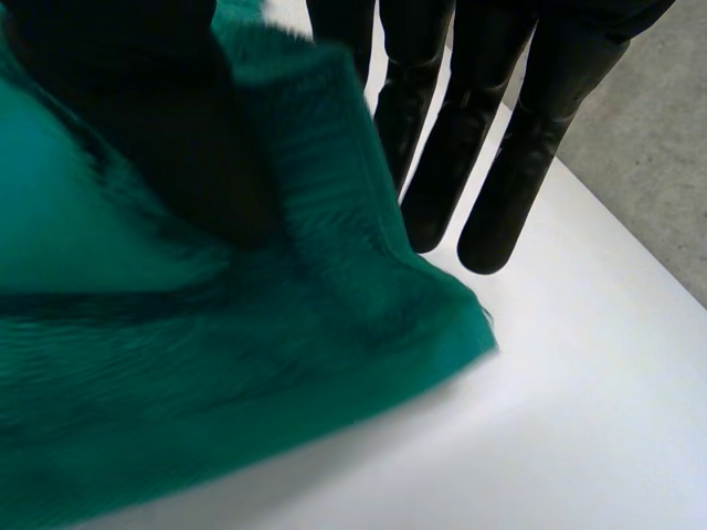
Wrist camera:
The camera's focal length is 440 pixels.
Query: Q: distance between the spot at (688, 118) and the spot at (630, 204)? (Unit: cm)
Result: ~10.1 cm
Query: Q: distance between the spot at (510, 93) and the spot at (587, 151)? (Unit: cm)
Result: ~13.5 cm
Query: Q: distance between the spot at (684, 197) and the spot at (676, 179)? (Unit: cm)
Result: ~2.1 cm
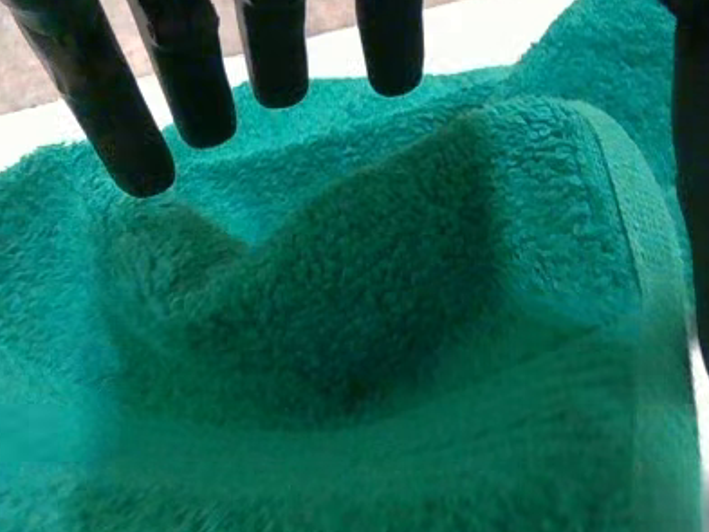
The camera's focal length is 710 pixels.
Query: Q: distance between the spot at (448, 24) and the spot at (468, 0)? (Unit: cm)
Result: ~7.0 cm
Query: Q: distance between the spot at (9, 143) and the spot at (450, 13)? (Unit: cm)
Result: ~42.0 cm
